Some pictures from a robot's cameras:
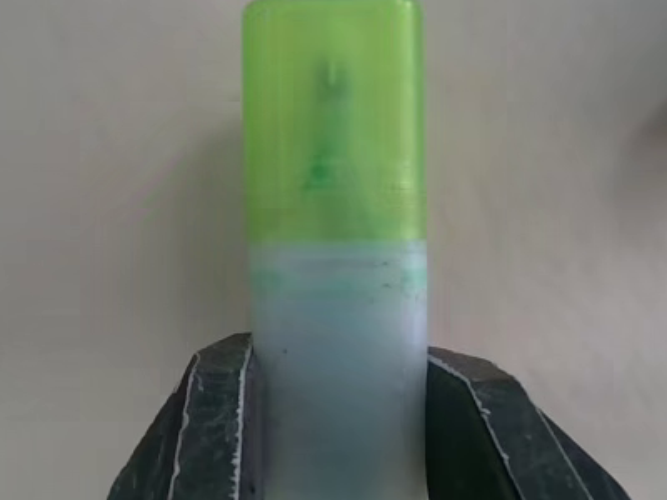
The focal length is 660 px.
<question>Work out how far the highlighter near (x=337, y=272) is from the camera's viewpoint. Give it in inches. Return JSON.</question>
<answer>{"answer_in": 3.3}</answer>
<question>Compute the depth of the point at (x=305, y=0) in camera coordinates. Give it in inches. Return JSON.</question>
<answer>{"answer_in": 3.6}</answer>
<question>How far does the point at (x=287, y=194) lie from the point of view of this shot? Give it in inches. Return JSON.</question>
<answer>{"answer_in": 3.4}</answer>
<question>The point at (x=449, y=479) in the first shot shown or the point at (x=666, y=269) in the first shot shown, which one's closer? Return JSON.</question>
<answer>{"answer": "point at (x=449, y=479) in the first shot shown"}</answer>
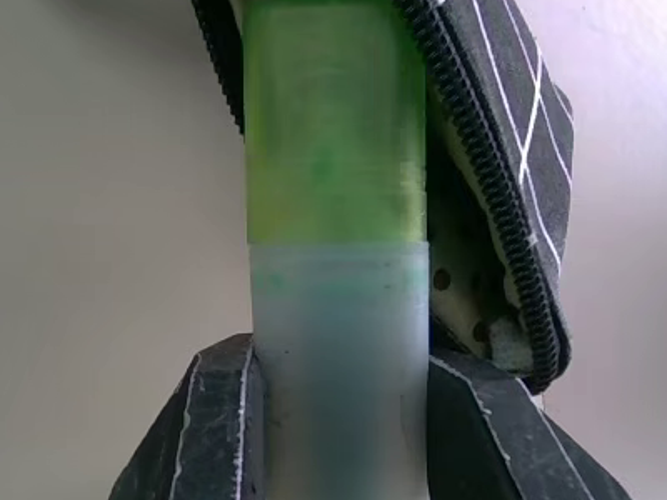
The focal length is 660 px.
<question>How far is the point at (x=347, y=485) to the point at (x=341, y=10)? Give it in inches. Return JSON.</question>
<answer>{"answer_in": 2.4}</answer>
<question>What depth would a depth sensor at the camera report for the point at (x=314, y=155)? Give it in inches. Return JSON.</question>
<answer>{"answer_in": 3.3}</answer>
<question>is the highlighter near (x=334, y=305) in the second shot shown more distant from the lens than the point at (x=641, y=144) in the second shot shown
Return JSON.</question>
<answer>{"answer": false}</answer>
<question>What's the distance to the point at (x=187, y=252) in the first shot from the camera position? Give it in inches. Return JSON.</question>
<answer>{"answer_in": 4.4}</answer>
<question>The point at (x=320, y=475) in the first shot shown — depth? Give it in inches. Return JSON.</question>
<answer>{"answer_in": 3.4}</answer>
